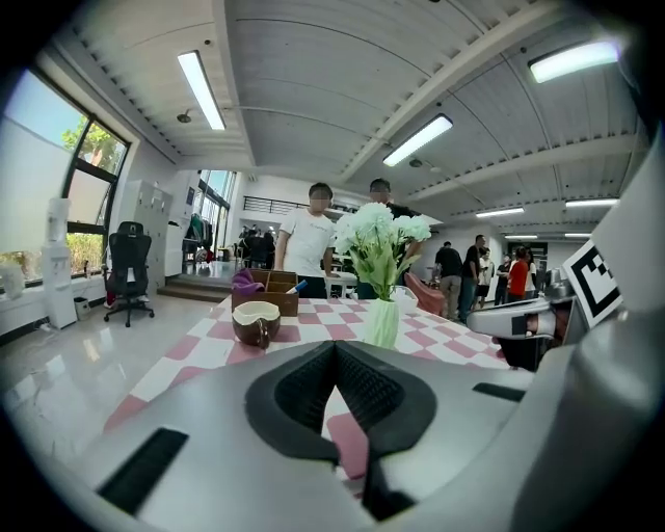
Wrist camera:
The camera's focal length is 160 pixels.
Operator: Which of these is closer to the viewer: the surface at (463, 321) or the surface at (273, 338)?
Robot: Of the surface at (463, 321) and the surface at (273, 338), nearest the camera position is the surface at (273, 338).
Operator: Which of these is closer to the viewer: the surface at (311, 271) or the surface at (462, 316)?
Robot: Of the surface at (311, 271) and the surface at (462, 316), nearest the camera position is the surface at (311, 271).
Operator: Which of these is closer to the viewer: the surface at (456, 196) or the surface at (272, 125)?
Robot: Of the surface at (456, 196) and the surface at (272, 125), nearest the camera position is the surface at (272, 125).
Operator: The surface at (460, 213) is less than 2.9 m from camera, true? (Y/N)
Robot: N
